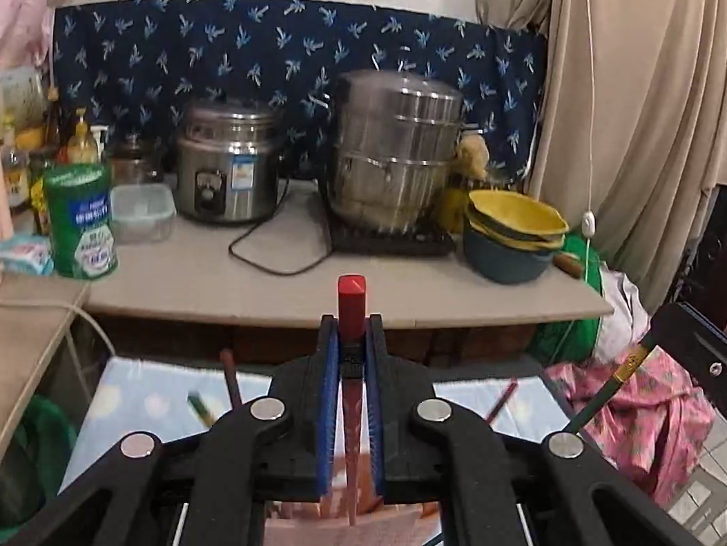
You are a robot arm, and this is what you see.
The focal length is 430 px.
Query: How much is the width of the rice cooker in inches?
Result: ~8.4 inches
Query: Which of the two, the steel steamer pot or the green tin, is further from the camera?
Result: The steel steamer pot
